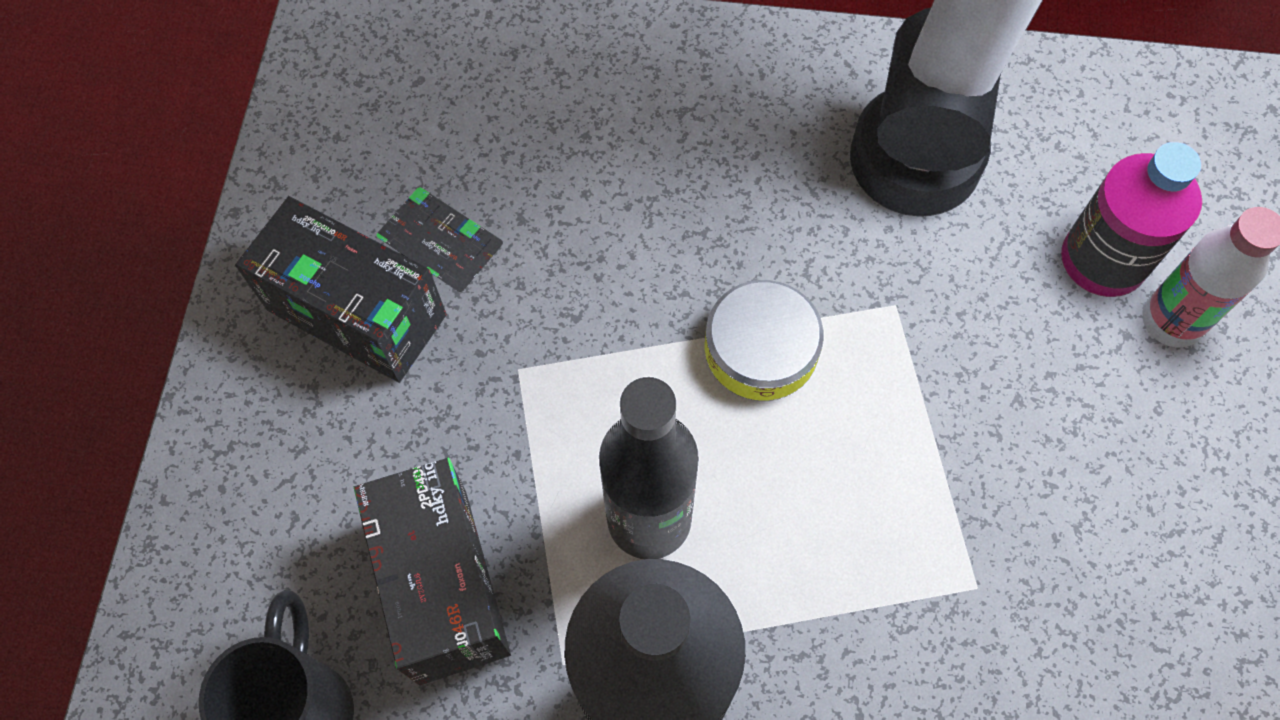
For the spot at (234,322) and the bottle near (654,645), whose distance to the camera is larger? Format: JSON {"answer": "spot at (234,322)"}
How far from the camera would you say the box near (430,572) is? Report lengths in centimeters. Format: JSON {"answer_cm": 74.8}
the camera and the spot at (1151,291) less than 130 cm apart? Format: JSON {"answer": true}
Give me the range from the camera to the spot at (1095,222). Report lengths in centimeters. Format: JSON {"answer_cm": 84.8}
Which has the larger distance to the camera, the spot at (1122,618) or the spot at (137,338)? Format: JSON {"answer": "spot at (137,338)"}
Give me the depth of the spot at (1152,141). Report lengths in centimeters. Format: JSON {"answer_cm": 95.5}
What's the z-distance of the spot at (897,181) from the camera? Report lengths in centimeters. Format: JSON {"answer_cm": 90.4}
